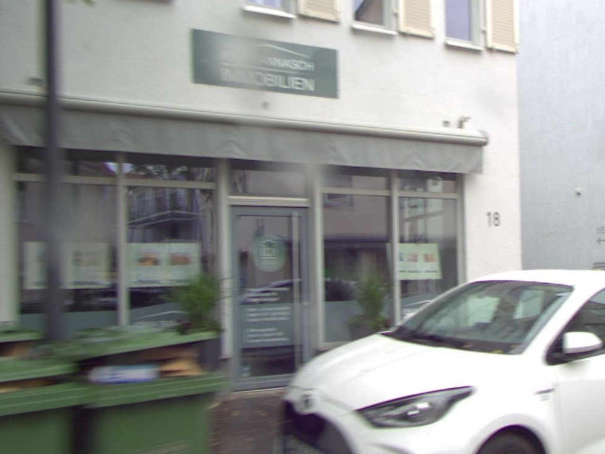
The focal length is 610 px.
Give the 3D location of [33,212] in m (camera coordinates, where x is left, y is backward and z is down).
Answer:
(6.00, -14.74, -0.29)

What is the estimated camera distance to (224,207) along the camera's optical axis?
289 inches

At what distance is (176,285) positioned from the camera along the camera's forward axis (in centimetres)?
665

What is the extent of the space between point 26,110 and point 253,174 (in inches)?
150

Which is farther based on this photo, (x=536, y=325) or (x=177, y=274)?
(x=177, y=274)

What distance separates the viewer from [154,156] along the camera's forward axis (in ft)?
26.7

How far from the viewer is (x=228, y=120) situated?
718 cm

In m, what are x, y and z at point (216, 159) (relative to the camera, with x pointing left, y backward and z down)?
(0.98, -7.40, -0.75)

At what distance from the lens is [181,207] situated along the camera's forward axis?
23.8ft

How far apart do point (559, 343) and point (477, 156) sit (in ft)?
13.0

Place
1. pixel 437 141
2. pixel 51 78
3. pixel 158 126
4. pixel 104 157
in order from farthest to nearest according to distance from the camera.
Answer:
1. pixel 437 141
2. pixel 104 157
3. pixel 158 126
4. pixel 51 78

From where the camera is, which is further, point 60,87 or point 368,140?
point 368,140

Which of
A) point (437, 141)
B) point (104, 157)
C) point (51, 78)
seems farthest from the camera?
point (437, 141)

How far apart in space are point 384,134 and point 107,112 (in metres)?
3.23

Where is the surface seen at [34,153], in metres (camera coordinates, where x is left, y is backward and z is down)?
(2.89, -7.20, -0.75)

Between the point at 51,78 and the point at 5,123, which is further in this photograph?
the point at 5,123

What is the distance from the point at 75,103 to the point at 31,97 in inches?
15.3

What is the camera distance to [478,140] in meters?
8.18

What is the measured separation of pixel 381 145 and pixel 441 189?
1.18 m

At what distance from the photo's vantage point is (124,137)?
6.82 metres

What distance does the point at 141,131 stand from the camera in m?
6.89

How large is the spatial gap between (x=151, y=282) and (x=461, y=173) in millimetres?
4347

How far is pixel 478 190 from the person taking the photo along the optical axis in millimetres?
8425
